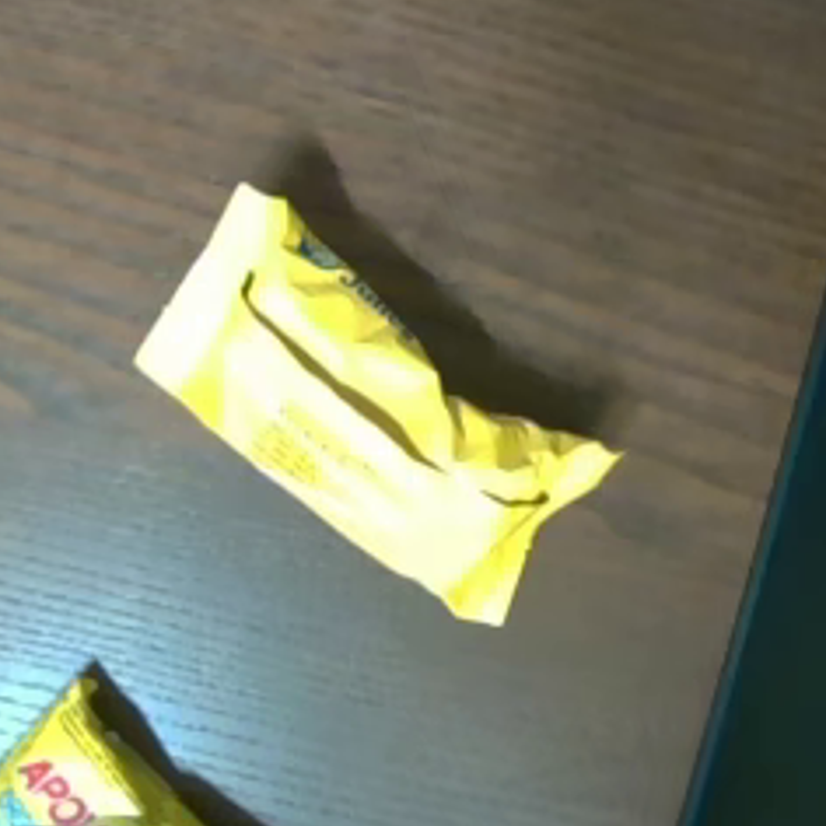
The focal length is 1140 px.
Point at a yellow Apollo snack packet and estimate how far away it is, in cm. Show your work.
Location: (285, 355)
Endpoints: (299, 497), (415, 344)
Size in the image = √((415 − 299)² + (497 − 344)²) = 192 px
Real size ≈ 4.8 cm
Distance from the camera = focal length × real size ÷ size in the image = 1140 × 4.8 ÷ 192 = 28.5 cm
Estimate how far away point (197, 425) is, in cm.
30.9
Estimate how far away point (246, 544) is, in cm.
31.0
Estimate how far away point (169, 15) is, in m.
0.304
